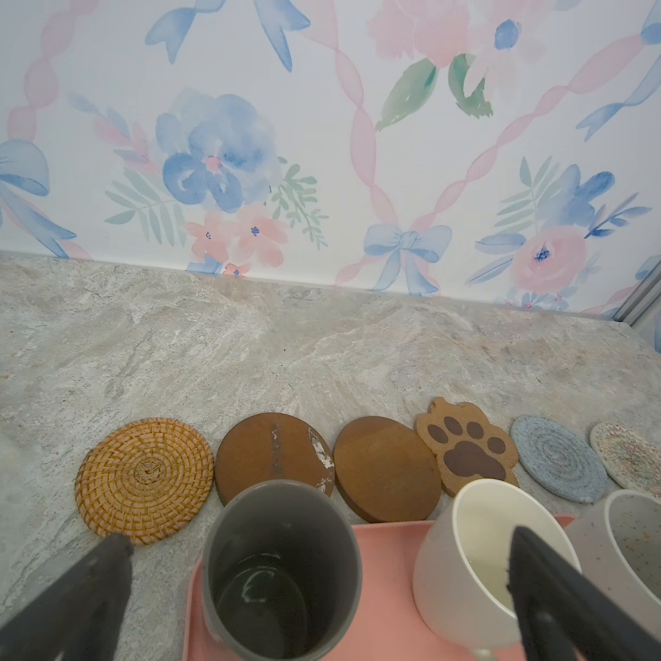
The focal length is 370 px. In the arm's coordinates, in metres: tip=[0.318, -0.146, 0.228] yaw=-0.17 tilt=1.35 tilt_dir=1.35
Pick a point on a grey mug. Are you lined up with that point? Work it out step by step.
Grey mug: at (279, 572)
Going straight down, the gripper lands: below the picture
Gap right in the picture ~ 0.020 m
Gap up in the picture ~ 0.073 m
Picture right, in the arm's axes = (cos(yaw), sin(yaw)) = (cos(-0.17), sin(-0.17)) = (0.986, -0.169)
Picture up, in the arm's axes = (-sin(yaw), cos(yaw)) = (0.169, 0.986)
Move = gap right * picture right + gap up * picture up = 0.020 * (0.986, -0.169) + 0.073 * (0.169, 0.986) = (0.032, 0.069) m
Goal = tip + move = (0.318, -0.146) + (0.032, 0.069) = (0.350, -0.077) m
Distance to move = sqrt(0.032**2 + 0.069**2) = 0.076 m
Lined up (within 0.02 m)? 0.076 >= 0.02, so no
